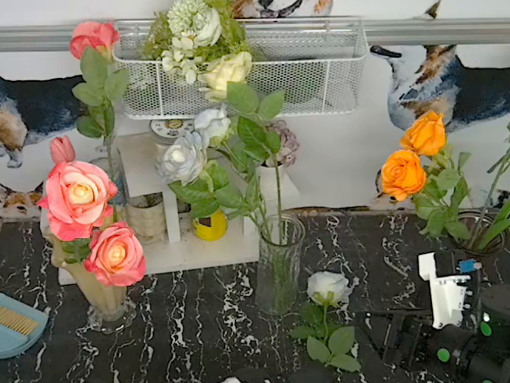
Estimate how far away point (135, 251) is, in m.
0.691
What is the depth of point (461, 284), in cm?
66.9
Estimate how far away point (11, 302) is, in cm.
109.0
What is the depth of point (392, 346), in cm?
66.9
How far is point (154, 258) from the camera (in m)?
1.163
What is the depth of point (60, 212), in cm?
61.2
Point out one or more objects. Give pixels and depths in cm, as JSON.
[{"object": "purple glass vase", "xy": [474, 233], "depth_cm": 95.0}, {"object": "woven small jar", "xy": [146, 213], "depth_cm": 113.6}, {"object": "yellow fluted vase", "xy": [110, 312], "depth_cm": 104.0}, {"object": "clear glass cylinder vase", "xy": [280, 241], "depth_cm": 99.9}]
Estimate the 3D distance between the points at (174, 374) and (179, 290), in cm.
18.9
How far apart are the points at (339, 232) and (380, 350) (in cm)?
56.8
